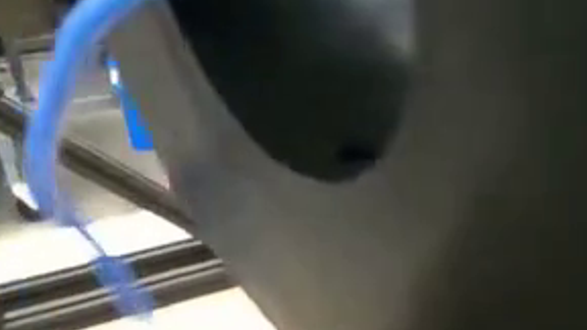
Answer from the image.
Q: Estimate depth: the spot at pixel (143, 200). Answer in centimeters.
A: Roughly 52.9cm.
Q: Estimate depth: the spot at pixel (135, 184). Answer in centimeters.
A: Roughly 52.4cm.
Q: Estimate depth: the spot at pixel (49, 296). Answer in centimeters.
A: Roughly 57.3cm.
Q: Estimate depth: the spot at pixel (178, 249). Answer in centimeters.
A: Roughly 60.9cm.
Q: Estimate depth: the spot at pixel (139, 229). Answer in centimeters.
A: Roughly 67.3cm.
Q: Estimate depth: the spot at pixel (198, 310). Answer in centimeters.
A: Roughly 55.4cm.
